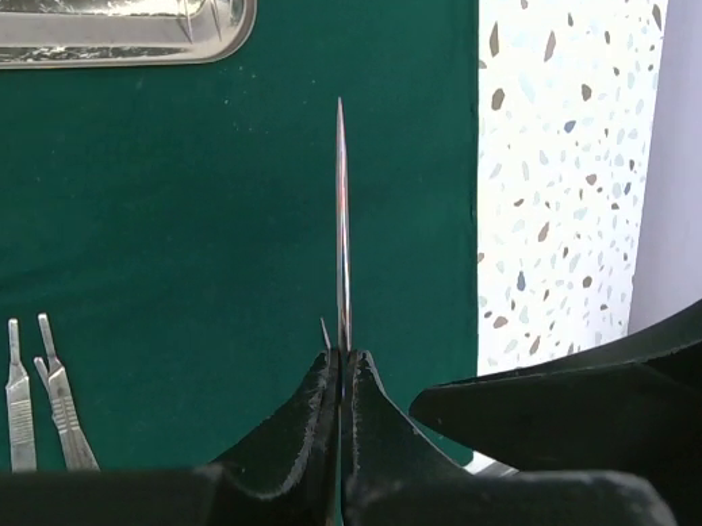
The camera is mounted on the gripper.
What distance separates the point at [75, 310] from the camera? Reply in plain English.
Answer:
The estimated depth of the point at [75, 310] from the camera is 26.8 cm.
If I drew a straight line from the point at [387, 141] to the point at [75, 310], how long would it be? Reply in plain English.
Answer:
The segment joining the point at [387, 141] and the point at [75, 310] has a length of 21.5 cm.
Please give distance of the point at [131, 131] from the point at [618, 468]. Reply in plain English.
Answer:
The point at [131, 131] and the point at [618, 468] are 25.7 cm apart.
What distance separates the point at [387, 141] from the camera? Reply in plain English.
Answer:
As far as I can tell, the point at [387, 141] is 36.0 cm from the camera.
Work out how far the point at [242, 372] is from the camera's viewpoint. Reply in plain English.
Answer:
The distance between the camera and the point at [242, 372] comes out to 33.3 cm.
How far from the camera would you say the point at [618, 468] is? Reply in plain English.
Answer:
From the viewpoint of this photo, the point at [618, 468] is 17.1 cm away.
